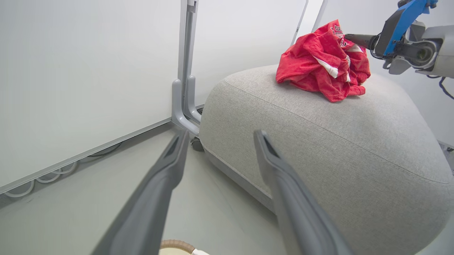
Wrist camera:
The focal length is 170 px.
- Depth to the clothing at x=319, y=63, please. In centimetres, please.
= 37.4
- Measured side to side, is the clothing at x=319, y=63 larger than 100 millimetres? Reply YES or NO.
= YES.
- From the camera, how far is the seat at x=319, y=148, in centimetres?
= 32.9
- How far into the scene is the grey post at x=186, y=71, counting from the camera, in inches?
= 27.0
